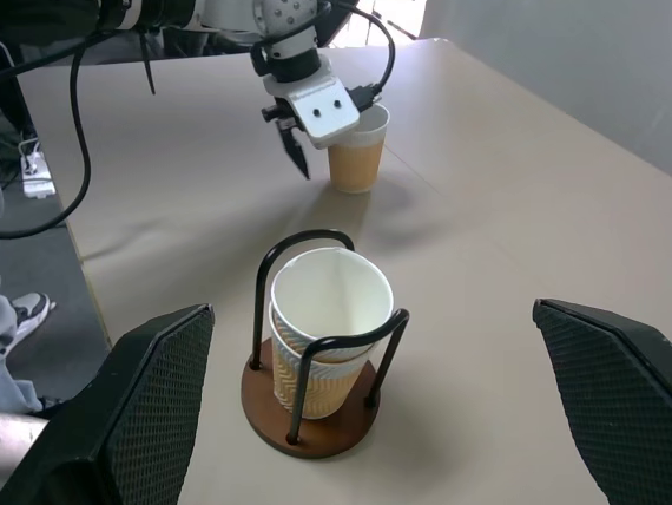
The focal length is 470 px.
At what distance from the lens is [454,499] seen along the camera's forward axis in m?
0.304

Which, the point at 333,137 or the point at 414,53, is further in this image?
the point at 414,53

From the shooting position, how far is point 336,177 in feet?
1.712

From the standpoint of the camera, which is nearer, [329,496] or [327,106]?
[329,496]

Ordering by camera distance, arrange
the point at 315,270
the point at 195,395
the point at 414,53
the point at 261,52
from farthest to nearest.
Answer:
the point at 414,53
the point at 261,52
the point at 315,270
the point at 195,395

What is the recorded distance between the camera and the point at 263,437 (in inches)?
12.28

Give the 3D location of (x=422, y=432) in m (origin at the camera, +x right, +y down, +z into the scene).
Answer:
(0.062, 0.130, 0.333)

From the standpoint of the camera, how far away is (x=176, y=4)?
0.335 m

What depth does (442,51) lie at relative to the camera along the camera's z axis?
34.96 inches

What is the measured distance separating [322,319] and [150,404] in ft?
0.759

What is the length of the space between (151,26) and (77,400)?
350 millimetres

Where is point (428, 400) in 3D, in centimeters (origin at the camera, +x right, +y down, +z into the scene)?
(7.0, 11.3, 35.2)

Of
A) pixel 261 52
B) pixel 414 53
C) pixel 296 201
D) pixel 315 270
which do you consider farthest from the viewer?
pixel 414 53

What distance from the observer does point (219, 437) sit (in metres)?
0.310

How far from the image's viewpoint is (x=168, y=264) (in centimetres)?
41.4

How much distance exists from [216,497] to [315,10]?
0.370m

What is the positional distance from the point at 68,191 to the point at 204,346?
44.4 centimetres

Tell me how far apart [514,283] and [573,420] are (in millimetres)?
391

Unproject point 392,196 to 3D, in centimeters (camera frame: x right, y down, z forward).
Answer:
(6.4, -6.4, 53.8)

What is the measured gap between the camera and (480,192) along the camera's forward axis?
1.866ft

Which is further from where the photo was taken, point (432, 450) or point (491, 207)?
point (491, 207)

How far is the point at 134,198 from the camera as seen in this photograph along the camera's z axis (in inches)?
18.40

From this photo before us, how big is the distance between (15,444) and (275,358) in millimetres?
313
